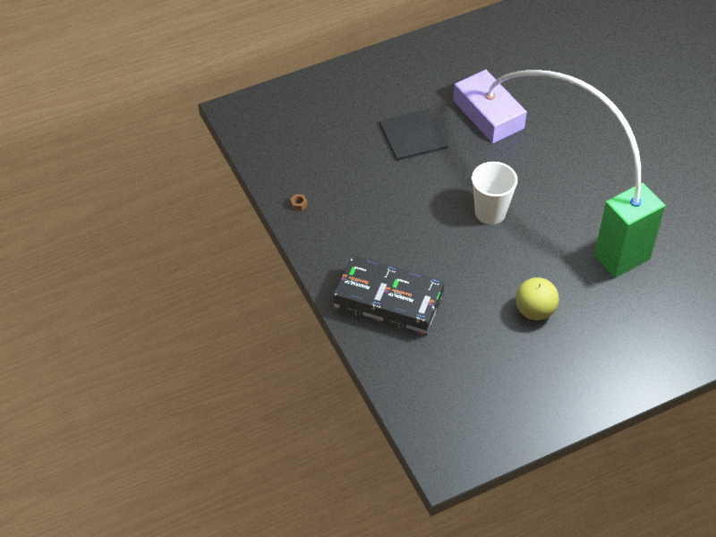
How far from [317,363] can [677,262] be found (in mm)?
955

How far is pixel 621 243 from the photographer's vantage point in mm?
2192

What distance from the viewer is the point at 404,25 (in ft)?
11.877

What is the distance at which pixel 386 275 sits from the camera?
2214 mm

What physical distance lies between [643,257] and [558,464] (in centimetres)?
70.2

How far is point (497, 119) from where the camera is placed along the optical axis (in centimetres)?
241.4

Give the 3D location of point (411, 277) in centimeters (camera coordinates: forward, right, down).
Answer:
(221.2, 8.7, 1.4)

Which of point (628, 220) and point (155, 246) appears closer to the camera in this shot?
point (628, 220)

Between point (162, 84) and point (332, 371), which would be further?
point (162, 84)

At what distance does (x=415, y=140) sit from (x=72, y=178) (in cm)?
116.9

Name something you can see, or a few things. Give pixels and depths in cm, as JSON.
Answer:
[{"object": "tile", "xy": [413, 134], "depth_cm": 244.6}, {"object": "nut", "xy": [298, 199], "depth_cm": 235.5}]

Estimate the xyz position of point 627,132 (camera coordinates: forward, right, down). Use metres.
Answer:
(2.096, 0.416, -0.209)

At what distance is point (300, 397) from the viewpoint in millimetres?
2916

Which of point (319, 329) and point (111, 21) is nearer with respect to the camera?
point (319, 329)

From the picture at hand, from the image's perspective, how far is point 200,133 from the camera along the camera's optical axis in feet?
11.096

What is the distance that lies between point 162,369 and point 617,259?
1.148 meters

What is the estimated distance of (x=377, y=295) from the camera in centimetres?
218.9

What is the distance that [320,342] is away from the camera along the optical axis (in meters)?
3.003
